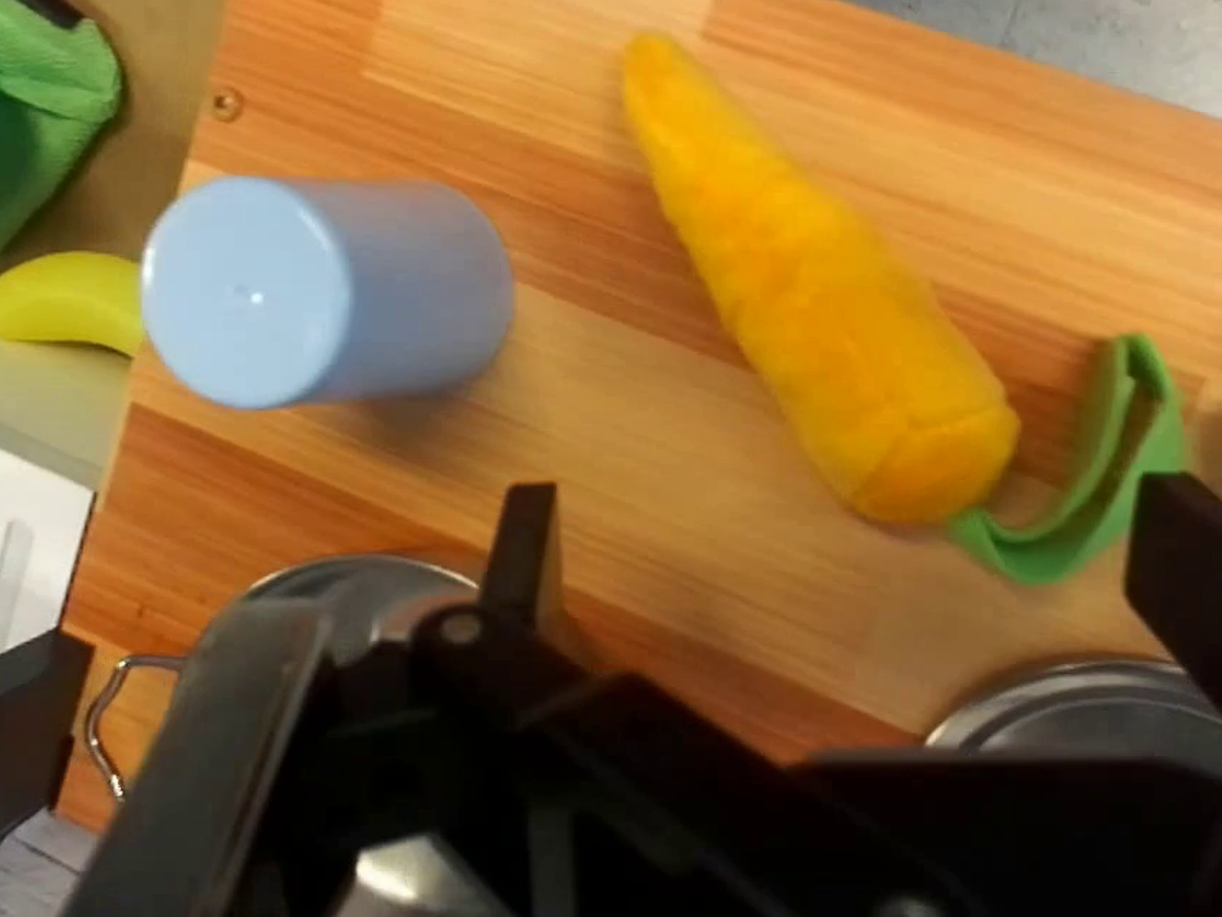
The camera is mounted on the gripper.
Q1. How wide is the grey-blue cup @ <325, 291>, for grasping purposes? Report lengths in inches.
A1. 1.5 inches.

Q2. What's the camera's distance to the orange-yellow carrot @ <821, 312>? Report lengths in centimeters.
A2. 19.3 centimeters.

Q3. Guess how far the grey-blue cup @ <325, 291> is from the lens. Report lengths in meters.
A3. 0.175 meters.

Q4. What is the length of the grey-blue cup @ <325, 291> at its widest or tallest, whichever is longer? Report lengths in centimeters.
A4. 7.8 centimeters.

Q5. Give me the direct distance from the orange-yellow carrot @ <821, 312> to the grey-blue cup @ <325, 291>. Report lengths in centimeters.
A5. 8.7 centimeters.

